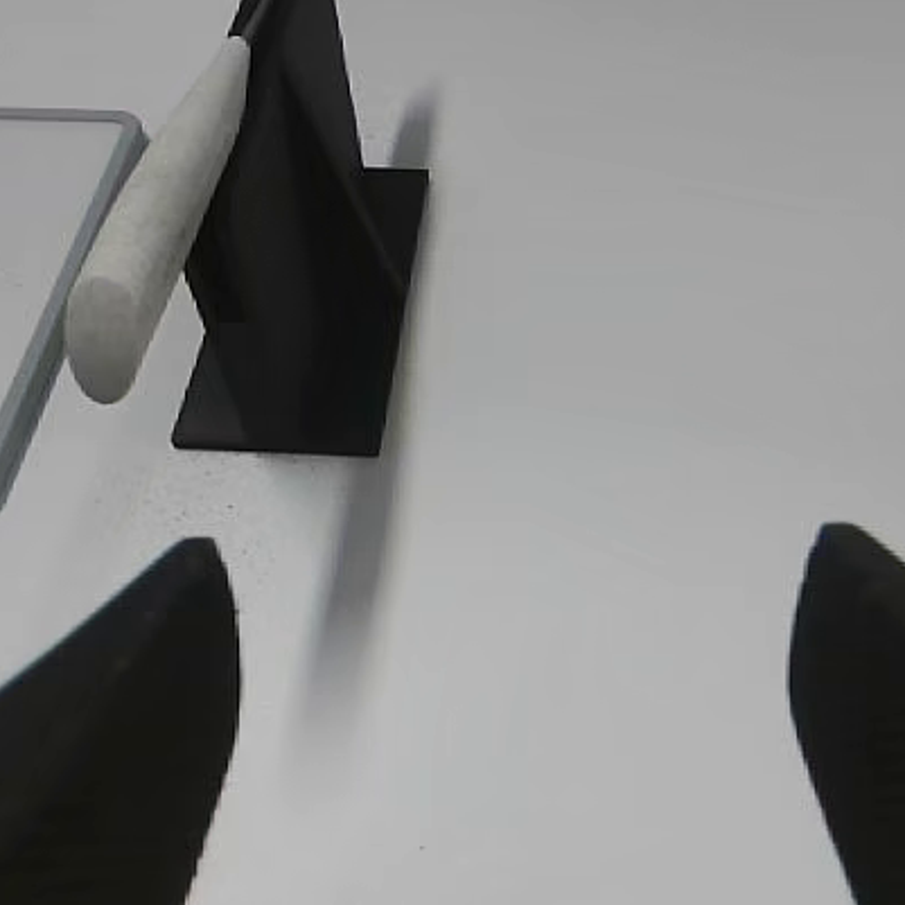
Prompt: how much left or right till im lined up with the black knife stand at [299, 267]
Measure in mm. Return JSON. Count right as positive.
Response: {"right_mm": -77}

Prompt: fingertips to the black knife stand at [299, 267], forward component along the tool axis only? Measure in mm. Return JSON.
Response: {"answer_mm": 292}

